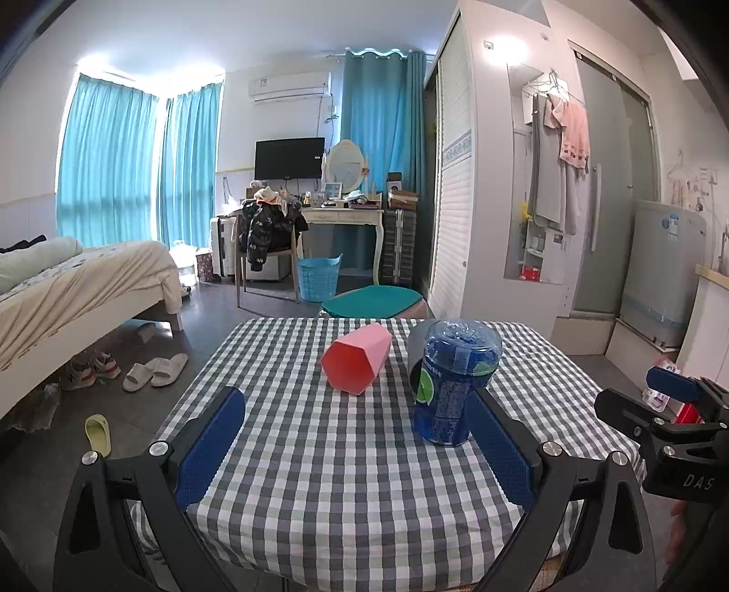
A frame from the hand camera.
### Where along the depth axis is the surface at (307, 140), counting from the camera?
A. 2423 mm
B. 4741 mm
A

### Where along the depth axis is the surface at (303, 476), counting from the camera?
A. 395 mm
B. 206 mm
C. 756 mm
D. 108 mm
B

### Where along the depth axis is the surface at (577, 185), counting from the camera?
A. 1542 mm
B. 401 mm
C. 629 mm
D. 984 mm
D

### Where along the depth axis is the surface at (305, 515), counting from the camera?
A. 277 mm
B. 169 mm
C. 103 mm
B

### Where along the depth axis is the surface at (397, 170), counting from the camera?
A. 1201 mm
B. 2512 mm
B

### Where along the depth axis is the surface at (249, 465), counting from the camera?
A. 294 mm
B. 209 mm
B

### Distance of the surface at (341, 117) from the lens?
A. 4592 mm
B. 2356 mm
B

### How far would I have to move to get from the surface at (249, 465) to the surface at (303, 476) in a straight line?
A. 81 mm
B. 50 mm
B

